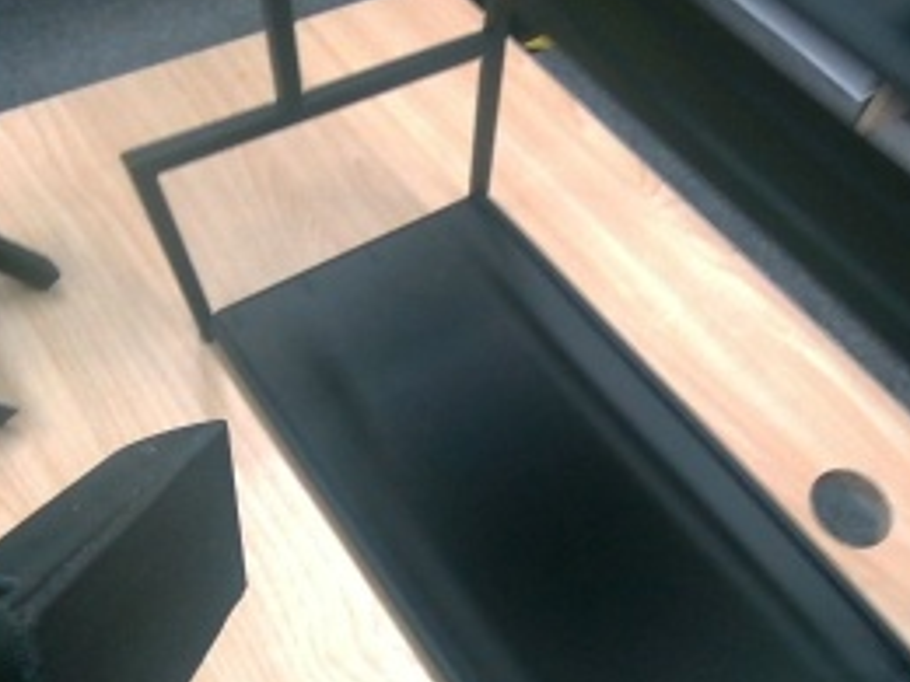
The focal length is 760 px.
From this photo, how wide is the small dark round disc at (852, 505) (millimetres)? Roughly is fine. Digits only.
46
What's the z-distance of the small dark round disc at (852, 505) from the camera (millimetres)? Roughly is fine. Digits only.
436
